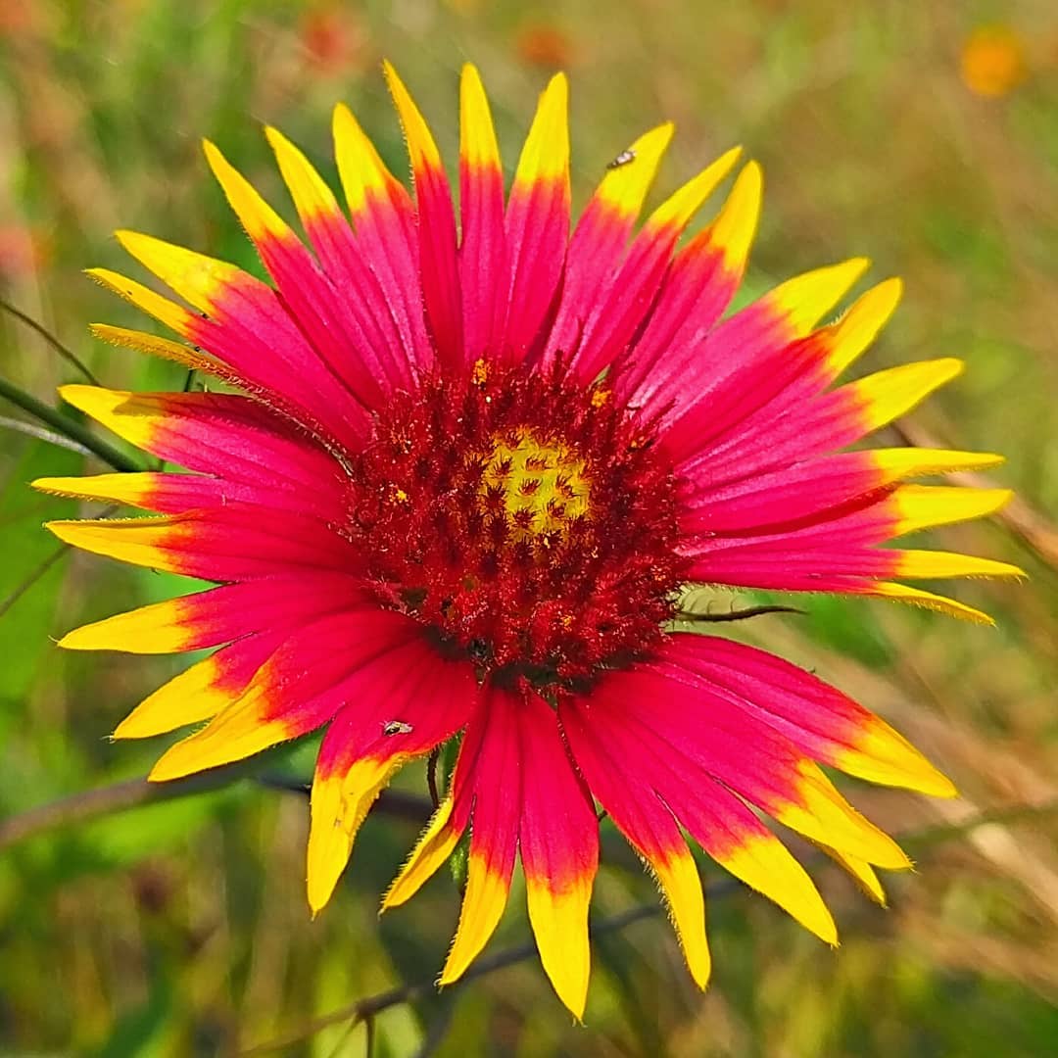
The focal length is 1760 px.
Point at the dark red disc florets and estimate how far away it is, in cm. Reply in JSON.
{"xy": [520, 523], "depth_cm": 10.2}
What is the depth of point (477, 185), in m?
0.109
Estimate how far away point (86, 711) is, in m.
0.151
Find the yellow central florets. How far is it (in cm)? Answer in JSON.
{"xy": [537, 484], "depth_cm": 10.5}
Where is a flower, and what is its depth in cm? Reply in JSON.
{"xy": [517, 517], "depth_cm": 10.2}
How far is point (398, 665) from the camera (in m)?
0.092
